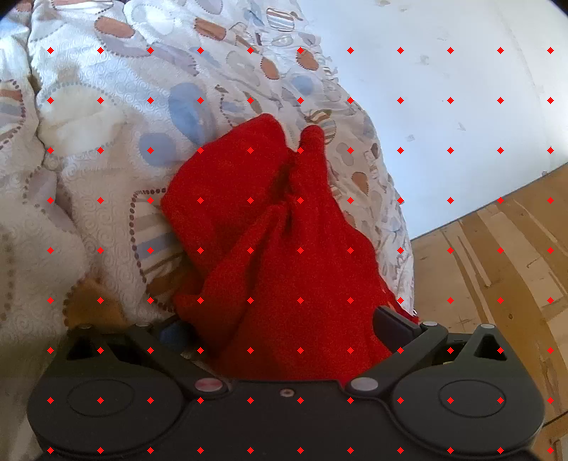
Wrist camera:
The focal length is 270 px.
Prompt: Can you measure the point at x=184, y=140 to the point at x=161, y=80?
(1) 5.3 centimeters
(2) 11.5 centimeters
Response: 1

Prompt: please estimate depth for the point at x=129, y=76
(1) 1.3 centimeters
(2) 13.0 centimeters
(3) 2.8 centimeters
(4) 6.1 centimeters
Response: 2

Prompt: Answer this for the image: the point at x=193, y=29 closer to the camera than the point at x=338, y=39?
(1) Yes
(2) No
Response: 1

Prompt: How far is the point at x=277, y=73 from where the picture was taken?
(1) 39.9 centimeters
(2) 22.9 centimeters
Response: 1

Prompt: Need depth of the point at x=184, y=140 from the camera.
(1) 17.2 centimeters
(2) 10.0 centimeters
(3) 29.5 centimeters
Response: 1

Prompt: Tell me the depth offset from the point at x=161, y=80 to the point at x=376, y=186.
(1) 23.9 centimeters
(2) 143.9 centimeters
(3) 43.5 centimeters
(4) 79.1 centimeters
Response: 3

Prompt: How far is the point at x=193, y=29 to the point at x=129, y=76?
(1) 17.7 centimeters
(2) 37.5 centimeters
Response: 1

